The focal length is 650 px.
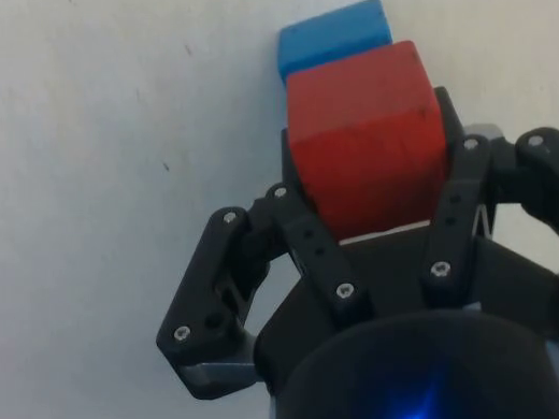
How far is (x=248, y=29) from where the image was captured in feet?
1.068

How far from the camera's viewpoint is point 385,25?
27.8 cm

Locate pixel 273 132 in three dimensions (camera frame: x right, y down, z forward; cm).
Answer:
(-0.3, -4.2, 35.7)

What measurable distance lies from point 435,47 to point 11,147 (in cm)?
23.3

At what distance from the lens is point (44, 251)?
40.7 cm

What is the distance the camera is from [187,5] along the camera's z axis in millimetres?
320

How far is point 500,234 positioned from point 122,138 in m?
0.228

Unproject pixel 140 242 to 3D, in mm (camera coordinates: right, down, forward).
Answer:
(-85, 20, 401)

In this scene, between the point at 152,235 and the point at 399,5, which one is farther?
the point at 152,235

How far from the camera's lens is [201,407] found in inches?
19.16

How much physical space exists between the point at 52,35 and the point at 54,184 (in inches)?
3.45

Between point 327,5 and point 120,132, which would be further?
point 120,132

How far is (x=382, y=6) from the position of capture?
31.8 cm

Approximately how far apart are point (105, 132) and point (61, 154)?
3.0 cm

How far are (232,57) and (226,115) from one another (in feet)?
0.106

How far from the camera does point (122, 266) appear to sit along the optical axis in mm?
412

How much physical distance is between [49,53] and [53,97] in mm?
24

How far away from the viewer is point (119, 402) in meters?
0.485

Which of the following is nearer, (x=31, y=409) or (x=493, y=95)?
(x=493, y=95)

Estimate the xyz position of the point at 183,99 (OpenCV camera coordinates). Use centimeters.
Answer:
(-5.1, -5.8, 34.7)

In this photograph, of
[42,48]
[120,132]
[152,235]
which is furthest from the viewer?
[152,235]

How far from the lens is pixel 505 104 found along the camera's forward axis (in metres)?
0.345

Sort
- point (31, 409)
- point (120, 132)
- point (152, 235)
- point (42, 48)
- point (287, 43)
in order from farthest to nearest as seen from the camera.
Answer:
1. point (31, 409)
2. point (152, 235)
3. point (120, 132)
4. point (42, 48)
5. point (287, 43)
